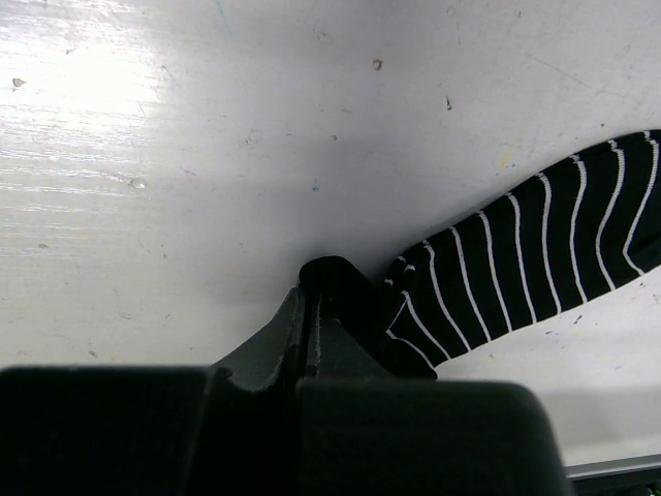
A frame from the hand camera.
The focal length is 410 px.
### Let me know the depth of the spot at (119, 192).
0.117 metres

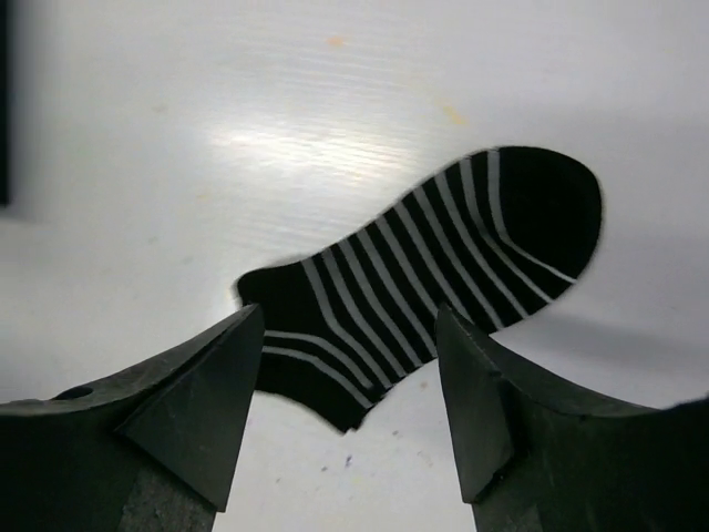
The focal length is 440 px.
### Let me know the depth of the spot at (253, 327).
0.135 metres

